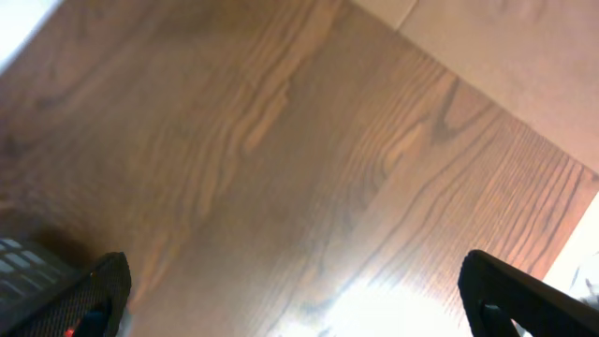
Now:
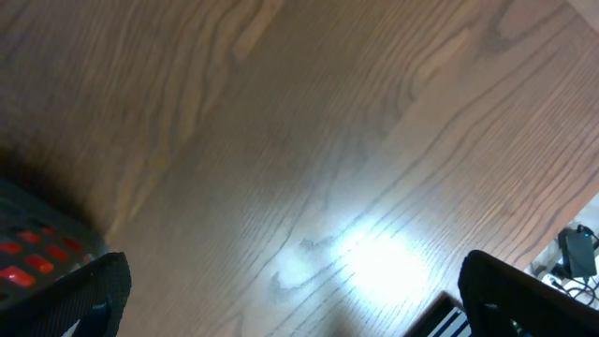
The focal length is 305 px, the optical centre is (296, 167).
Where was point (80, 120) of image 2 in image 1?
[121, 203]
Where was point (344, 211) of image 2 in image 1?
[337, 275]
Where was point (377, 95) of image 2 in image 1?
[356, 175]
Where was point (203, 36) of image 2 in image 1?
[220, 137]
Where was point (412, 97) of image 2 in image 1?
[384, 176]
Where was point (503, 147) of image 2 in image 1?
[467, 213]
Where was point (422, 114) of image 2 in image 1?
[395, 189]
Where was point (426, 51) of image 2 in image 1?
[391, 140]
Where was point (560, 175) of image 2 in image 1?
[523, 236]
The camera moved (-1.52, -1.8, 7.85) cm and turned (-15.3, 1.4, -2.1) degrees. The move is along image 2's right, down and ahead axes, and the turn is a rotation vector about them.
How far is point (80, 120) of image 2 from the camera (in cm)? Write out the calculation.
Same point in image 1: (121, 203)
Lens distortion: small
Corrected for the turn = (121, 203) rotated by (15.3, -1.4, 2.1) degrees = (110, 114)
Shift in x = 110 − 80 = 30 px
Pixels from centre = 110 − 296 = -186 px
Depth = (focal length × move right − pixels from centre × move ahead) / shift = (305 × (-1.52) − (-186) × 7.85) / 30 = (-463.6 − (-1460.1)) / 30 = 996.5 / 30 = 33.2 cm
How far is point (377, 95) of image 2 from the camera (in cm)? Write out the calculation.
Same point in image 1: (356, 175)
Lens distortion: small
Corrected for the turn = (356, 175) rotated by (15.3, -1.4, 2.1) degrees = (351, 94)
Shift in x = 351 − 377 = -26 px
Pixels from centre = 351 − 296 = 55 px
Depth = (focal length × move right − pixels from centre × move ahead) / shift = (305 × (-1.52) − 55 × 7.85) / (-26) = (-463.6 − 431.75) / (-26) = -895.35 / (-26) = 34.4 cm
